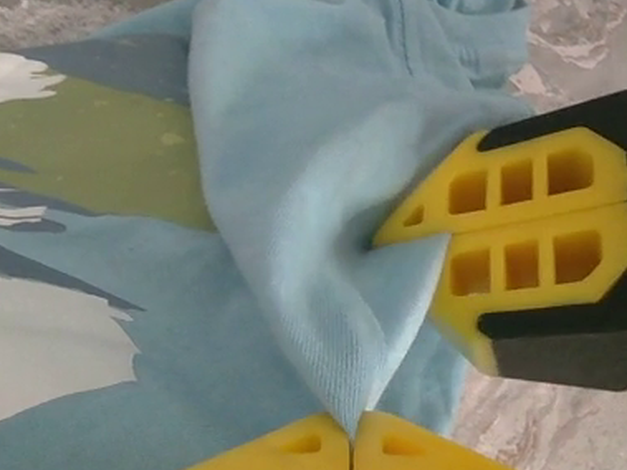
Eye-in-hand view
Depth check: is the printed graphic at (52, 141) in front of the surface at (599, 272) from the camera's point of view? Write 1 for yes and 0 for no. 0
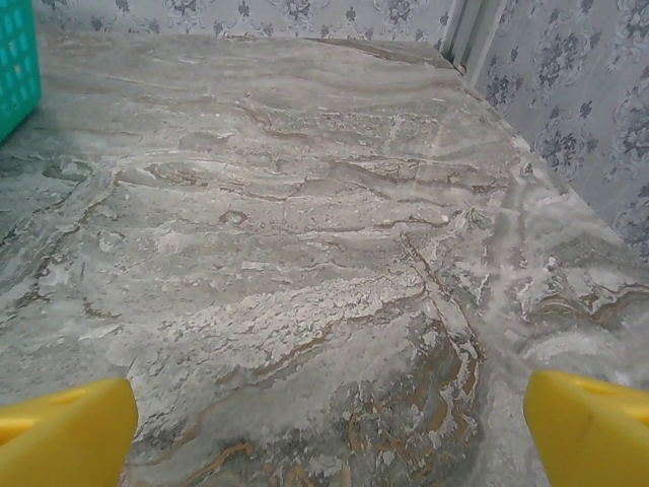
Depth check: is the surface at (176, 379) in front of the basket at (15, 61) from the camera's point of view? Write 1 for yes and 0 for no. 1
